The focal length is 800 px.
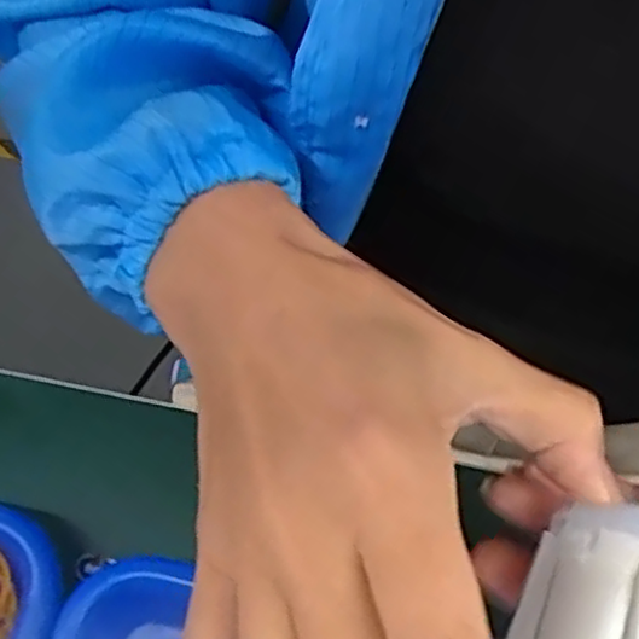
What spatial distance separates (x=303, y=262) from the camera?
217 millimetres

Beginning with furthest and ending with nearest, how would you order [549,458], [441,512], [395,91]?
[395,91], [549,458], [441,512]

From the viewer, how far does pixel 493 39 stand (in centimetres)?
23.2

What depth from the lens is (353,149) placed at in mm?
255

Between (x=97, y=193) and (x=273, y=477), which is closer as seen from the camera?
(x=273, y=477)

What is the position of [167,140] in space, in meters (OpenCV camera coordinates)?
(-0.044, -0.052, 0.232)

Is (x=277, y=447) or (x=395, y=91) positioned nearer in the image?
(x=277, y=447)

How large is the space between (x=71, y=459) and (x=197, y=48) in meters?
0.198

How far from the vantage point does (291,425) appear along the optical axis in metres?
0.183

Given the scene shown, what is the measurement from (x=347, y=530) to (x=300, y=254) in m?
0.081

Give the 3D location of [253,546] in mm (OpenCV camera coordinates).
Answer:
(-16, 54, 189)

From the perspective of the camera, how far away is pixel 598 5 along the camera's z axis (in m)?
0.215

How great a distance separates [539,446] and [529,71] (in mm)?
111

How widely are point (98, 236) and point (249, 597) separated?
116mm

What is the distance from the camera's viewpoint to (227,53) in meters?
0.252

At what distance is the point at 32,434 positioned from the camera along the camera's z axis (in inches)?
13.79

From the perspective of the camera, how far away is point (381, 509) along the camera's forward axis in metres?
0.166

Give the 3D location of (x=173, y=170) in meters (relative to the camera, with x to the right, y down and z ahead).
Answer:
(-0.042, -0.043, 0.231)

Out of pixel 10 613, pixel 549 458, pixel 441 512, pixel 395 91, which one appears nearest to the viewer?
pixel 441 512

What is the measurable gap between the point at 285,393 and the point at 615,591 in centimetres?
9.0

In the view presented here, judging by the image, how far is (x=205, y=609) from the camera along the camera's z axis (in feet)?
0.650

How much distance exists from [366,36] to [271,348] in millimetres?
87
